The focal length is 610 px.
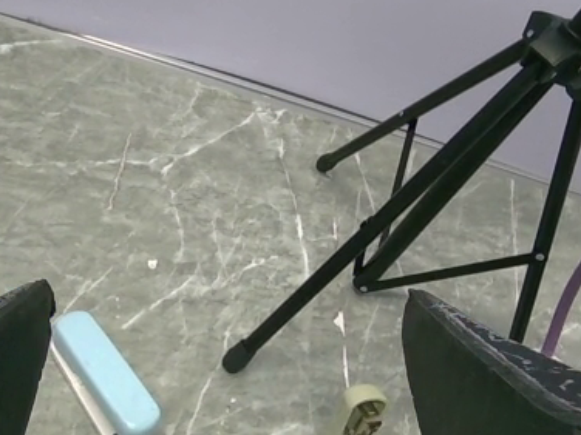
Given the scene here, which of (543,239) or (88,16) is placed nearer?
(543,239)

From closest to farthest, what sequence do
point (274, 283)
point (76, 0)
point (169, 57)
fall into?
point (274, 283) < point (76, 0) < point (169, 57)

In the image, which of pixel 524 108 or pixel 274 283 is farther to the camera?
pixel 274 283

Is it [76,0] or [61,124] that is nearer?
[61,124]

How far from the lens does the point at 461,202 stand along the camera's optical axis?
747 mm

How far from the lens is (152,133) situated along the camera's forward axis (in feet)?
2.017

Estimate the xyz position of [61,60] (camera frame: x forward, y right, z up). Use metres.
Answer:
(0.631, -0.245, 0.167)

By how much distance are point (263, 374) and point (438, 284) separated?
0.776ft

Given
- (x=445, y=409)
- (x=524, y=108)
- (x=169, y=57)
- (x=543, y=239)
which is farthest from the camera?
(x=169, y=57)

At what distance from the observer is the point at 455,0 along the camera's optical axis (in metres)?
0.668

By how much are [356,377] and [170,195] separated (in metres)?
0.238

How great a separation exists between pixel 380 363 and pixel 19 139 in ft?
1.270

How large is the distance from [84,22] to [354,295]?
429 mm

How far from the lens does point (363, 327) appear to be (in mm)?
561

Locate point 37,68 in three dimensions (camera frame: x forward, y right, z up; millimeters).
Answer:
(609, -261, 154)

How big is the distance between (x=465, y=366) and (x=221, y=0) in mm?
626

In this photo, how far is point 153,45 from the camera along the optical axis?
70.1 cm

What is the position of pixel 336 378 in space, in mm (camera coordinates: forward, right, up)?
(514, 38, -137)

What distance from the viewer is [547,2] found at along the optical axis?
67.1 centimetres

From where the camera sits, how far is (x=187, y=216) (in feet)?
1.844

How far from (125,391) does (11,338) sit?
0.925 feet

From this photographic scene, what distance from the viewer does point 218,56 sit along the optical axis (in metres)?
0.715

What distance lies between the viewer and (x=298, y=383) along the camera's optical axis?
1.626ft
